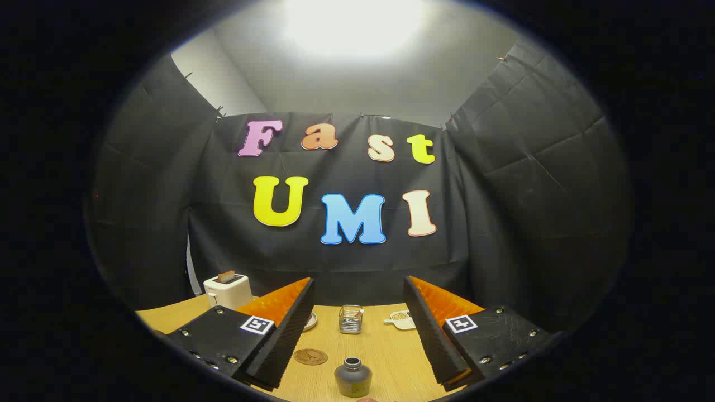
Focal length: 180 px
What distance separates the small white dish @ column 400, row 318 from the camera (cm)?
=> approximately 54.4 cm
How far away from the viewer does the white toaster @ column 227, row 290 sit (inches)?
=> approximately 17.5 in
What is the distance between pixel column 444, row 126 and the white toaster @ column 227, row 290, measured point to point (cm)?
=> approximately 165.5 cm
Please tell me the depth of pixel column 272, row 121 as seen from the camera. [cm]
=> approximately 106.7 cm
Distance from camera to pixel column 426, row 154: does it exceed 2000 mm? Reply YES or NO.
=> NO
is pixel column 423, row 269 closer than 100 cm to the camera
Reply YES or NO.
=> YES
